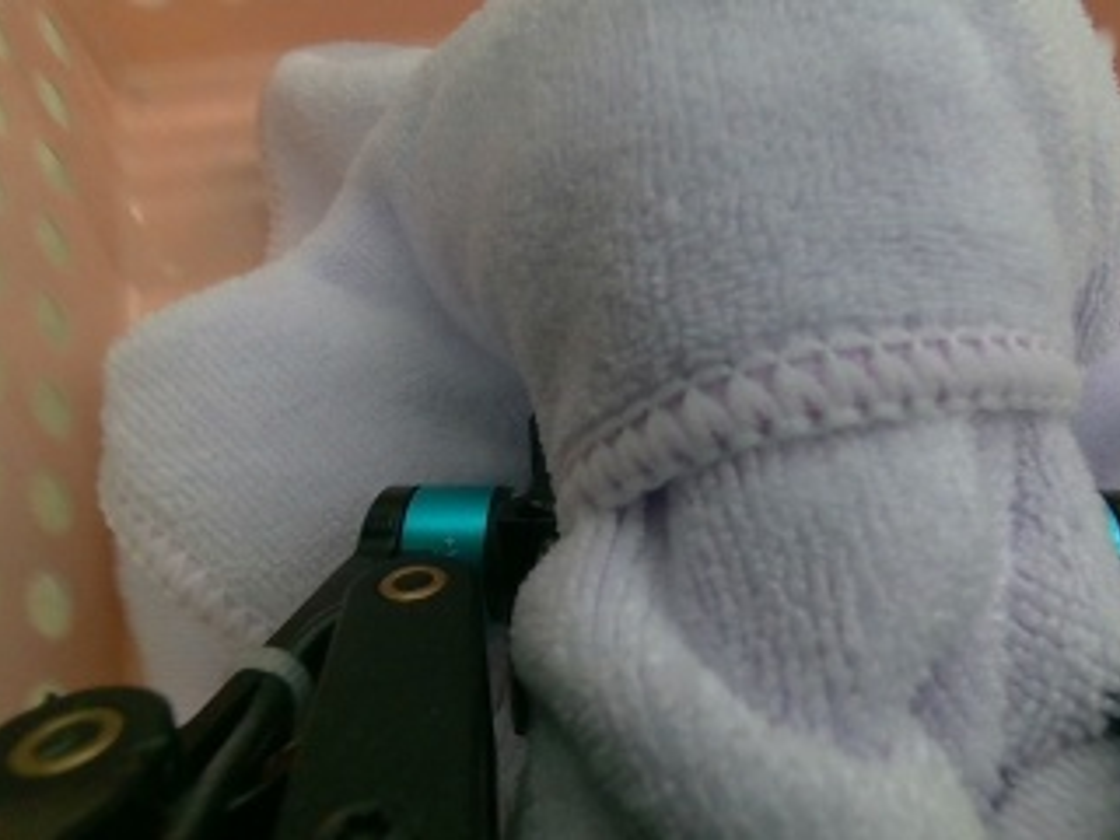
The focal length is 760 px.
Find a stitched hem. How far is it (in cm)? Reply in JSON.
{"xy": [852, 379], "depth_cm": 5.9}
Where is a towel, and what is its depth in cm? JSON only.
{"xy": [726, 232], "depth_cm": 6.2}
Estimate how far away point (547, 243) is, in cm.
7.0
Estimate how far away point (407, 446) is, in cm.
10.2
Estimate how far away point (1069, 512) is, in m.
0.063
